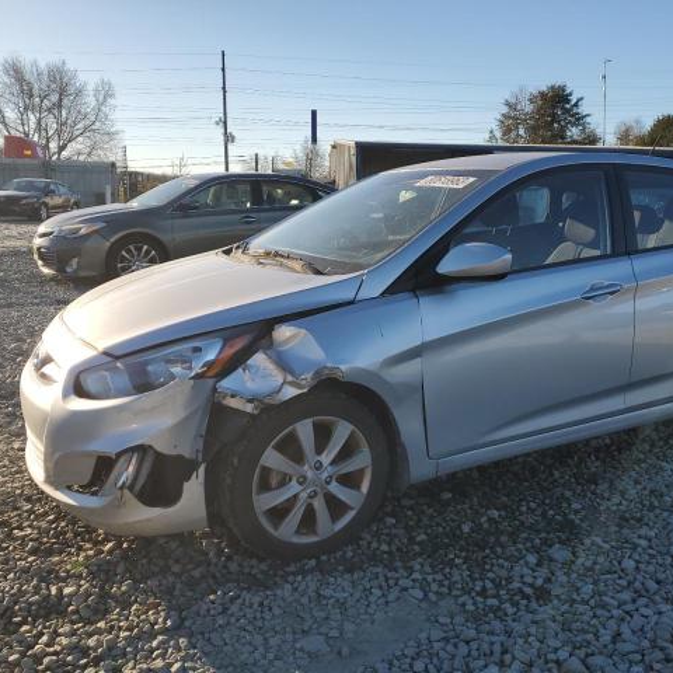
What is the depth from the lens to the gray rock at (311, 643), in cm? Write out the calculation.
Opposite edges: (297, 645), (328, 645)
Physical span parallel to the image plane ≈ 10.6 cm
Span in pixels = 328 - 297 = 31 px
Focal length ≈ 740 px
Distance from the camera = focal length * physical span / span in pixels = 740 * 10.6 / 31 = 253.0 cm
